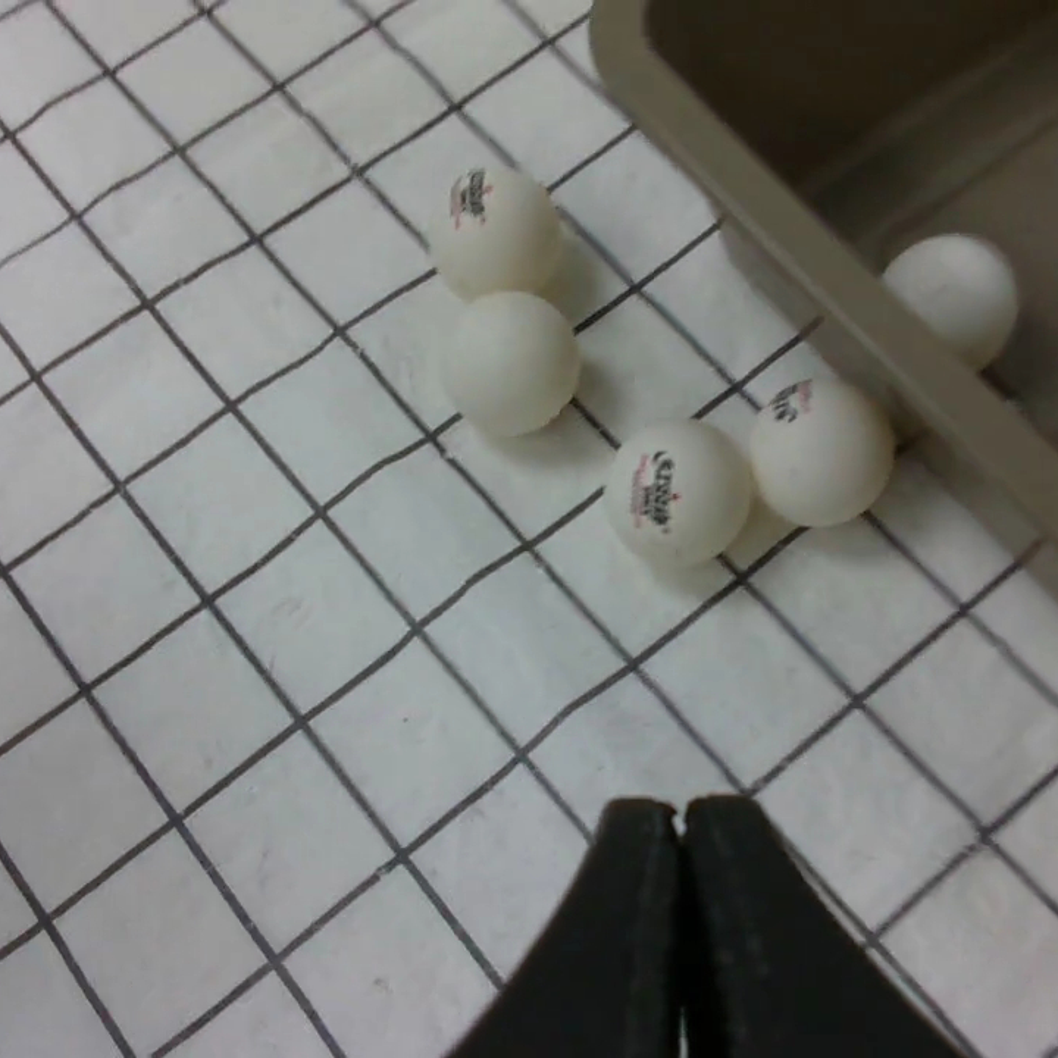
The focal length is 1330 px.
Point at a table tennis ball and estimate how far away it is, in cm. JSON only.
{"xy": [819, 435], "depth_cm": 35.0}
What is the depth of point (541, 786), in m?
0.35
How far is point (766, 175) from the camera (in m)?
0.32
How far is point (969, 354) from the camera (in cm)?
37.0
